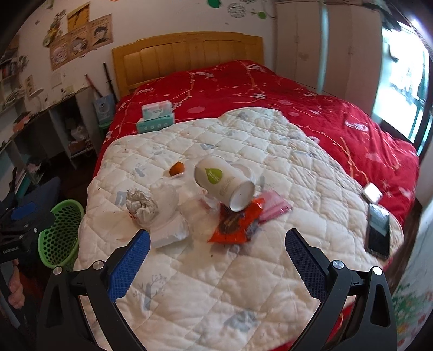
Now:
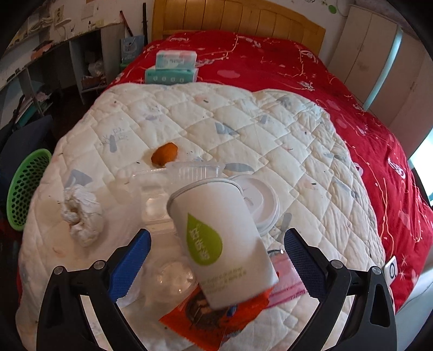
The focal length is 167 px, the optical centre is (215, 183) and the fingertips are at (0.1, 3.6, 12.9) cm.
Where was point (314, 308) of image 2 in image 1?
[303, 217]
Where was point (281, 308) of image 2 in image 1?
[277, 220]
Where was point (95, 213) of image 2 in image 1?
[153, 197]
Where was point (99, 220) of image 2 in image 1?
[154, 203]
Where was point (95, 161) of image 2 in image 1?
[132, 184]
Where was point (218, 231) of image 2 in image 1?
[219, 169]
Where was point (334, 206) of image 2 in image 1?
[295, 165]
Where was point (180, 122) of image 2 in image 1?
[177, 151]
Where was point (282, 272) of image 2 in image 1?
[266, 198]
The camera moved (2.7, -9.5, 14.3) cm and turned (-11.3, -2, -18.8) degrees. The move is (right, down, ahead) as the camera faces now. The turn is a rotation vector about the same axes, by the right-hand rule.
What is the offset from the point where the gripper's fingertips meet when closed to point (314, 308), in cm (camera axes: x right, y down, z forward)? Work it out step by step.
In image 1: (303, 217)
Lens distortion: too large to triangulate
Depth by eye ≈ 13.7 cm
Right of the camera ≈ 12.3 cm
Down from the camera ≈ 15.6 cm
From the fingertips = (right, down, depth) - fingertips = (12.3, 15.6, 13.7) - (0.1, 3.6, 12.9) = (12.2, 12.0, 0.8) cm
Between the fingers? no
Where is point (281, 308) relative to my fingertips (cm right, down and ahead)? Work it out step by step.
In image 1: (277, 220)
Lens distortion: too large to triangulate
Depth by eye ≈ 13.7 cm
Right of the camera ≈ 7.3 cm
Down from the camera ≈ 13.9 cm
From the fingertips = (right, down, depth) - fingertips = (7.3, 13.9, 13.7) - (0.1, 3.6, 12.9) = (7.2, 10.3, 0.8) cm
Between the fingers? no
